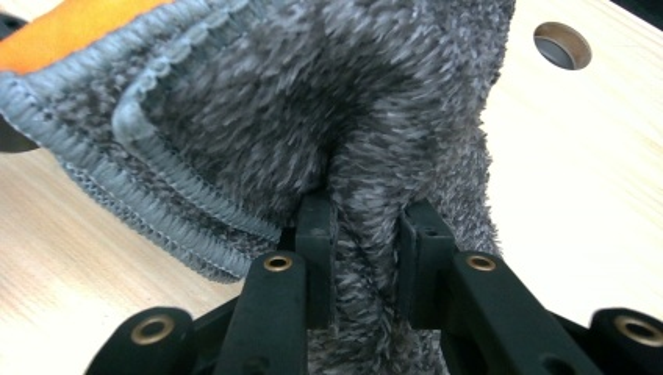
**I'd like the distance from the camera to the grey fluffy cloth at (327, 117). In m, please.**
0.086m

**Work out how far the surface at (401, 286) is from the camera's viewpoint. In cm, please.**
8.7cm

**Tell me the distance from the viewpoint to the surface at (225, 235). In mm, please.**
87mm

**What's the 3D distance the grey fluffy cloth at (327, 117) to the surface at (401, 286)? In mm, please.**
47mm

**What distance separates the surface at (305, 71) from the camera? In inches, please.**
2.9in

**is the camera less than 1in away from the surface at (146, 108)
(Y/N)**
N

